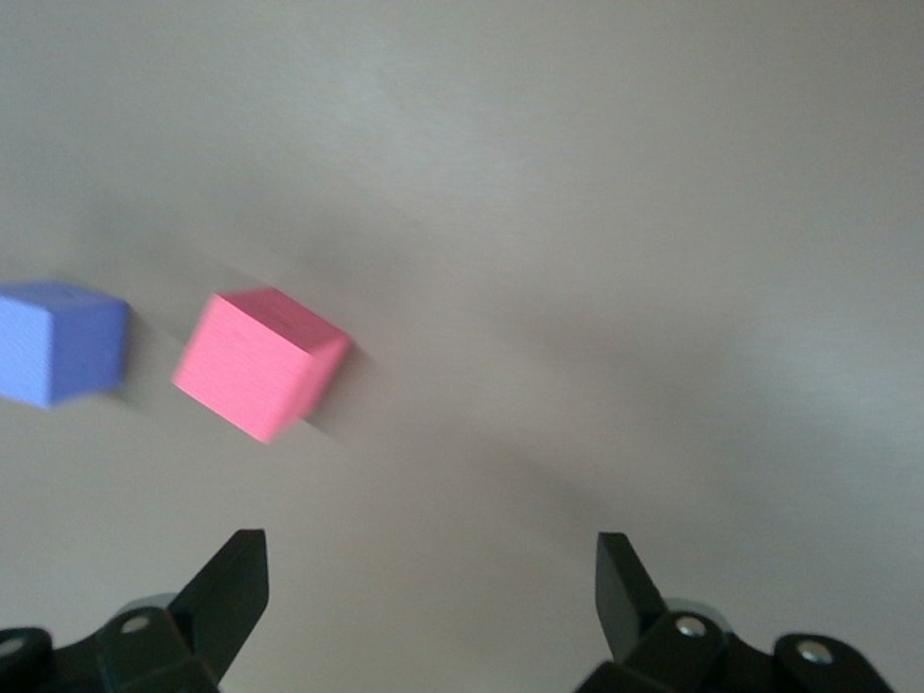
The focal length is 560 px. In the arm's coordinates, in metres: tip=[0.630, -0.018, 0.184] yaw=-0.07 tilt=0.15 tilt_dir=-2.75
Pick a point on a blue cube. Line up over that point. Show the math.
Blue cube: at (58, 340)
Going straight down, the gripper lands at: (491, 404)
Error right in the picture ≈ -0.251 m
Error up in the picture ≈ 0.050 m
Picture right, in the arm's axes = (cos(yaw), sin(yaw)) = (cos(-0.07), sin(-0.07)) = (0.998, -0.070)
Picture up, in the arm's axes = (-sin(yaw), cos(yaw)) = (0.070, 0.998)
Move = error right * picture right + error up * picture up = -0.251 * (0.998, -0.070) + 0.050 * (0.070, 0.998) = (-0.247, 0.067) m
New position = tip + move = (0.630, -0.018) + (-0.247, 0.067) = (0.383, 0.049) m
Length of the move = sqrt((-0.247)^2 + 0.067^2) = 0.256 m
Lined up before moving (within 0.02 m)? 0.256 >= 0.02, so no
